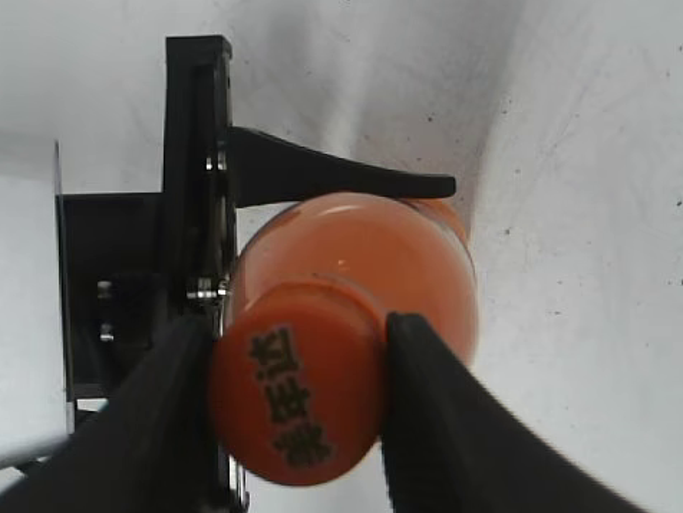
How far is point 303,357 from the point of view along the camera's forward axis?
4.07 inches

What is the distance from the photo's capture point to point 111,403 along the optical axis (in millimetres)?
89

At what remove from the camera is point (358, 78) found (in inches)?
13.02

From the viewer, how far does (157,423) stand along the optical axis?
8.5 cm

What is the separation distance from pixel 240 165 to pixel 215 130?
0.014 m

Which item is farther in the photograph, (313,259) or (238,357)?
(313,259)

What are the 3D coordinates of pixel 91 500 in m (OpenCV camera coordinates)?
(-0.025, 0.024, 0.069)

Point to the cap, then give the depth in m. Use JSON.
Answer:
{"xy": [297, 398], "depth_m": 0.104}

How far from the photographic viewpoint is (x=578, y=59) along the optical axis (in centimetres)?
31.3

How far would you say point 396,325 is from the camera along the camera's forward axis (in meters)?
0.112

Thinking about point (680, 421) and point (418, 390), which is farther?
point (680, 421)

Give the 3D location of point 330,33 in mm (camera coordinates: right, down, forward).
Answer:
(-5, -105, 330)

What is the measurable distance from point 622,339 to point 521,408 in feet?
0.181

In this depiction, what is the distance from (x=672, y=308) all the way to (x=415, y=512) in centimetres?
26.3

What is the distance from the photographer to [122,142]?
0.355 metres

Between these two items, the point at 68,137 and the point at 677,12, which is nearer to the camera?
the point at 677,12

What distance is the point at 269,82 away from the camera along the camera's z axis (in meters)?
0.338
